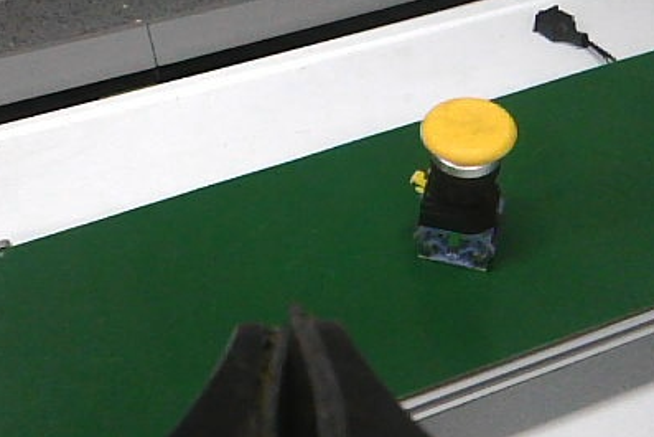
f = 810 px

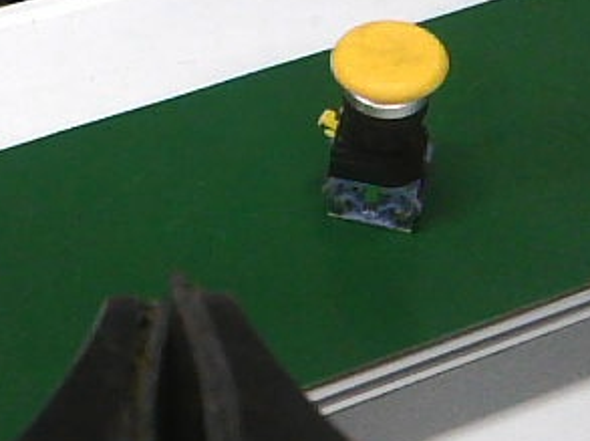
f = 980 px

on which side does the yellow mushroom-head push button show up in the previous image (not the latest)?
Right.
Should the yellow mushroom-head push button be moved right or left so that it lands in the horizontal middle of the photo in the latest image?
Left.
